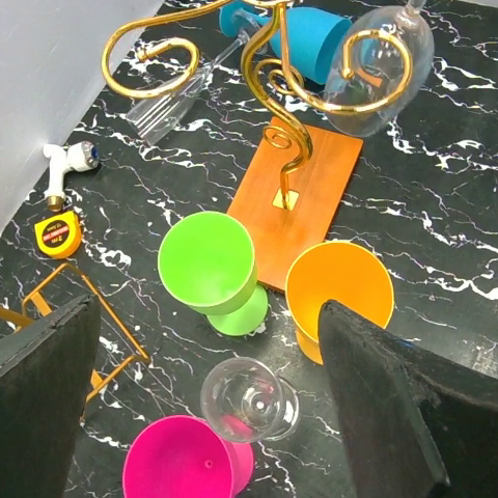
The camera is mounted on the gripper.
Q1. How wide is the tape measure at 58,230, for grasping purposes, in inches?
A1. Best guess: 2.3 inches.

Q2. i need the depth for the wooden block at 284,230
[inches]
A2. It's roughly 20.7 inches from the lens.

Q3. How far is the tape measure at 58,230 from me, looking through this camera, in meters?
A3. I'd say 0.590 meters.

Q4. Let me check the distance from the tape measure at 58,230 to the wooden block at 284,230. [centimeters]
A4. Somewhere around 29.4 centimeters.

